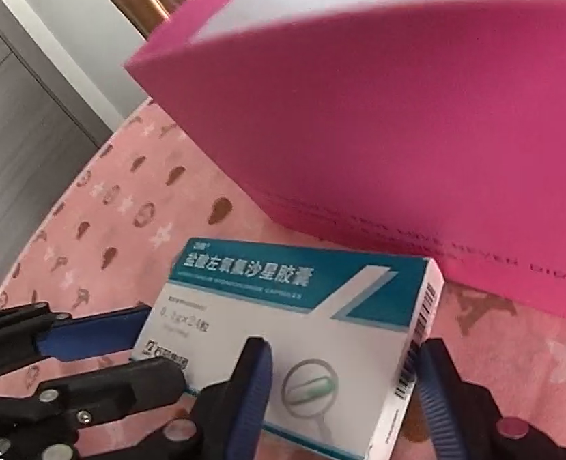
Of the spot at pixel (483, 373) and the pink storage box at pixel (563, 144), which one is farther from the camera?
spot at pixel (483, 373)

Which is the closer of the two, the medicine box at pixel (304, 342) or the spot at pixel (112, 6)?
medicine box at pixel (304, 342)

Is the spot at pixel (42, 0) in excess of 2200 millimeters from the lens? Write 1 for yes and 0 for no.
0

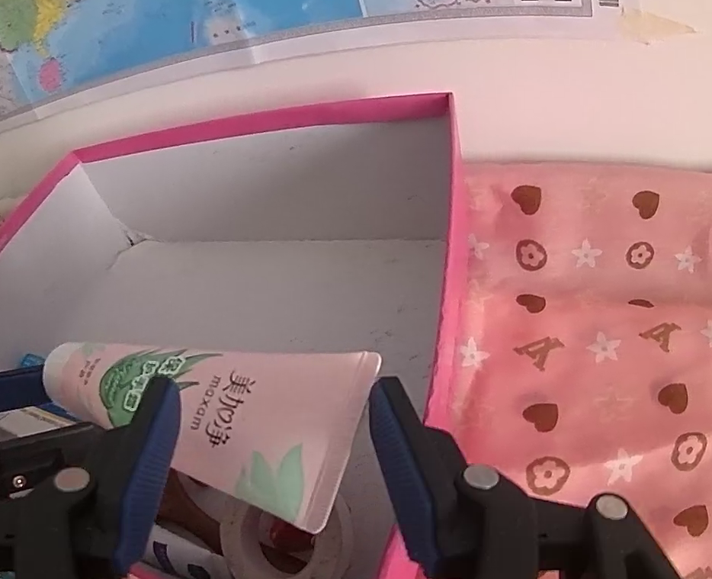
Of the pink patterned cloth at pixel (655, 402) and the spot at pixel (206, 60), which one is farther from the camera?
spot at pixel (206, 60)

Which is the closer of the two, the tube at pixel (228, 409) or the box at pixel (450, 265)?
tube

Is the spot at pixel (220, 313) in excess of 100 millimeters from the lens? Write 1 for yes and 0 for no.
1

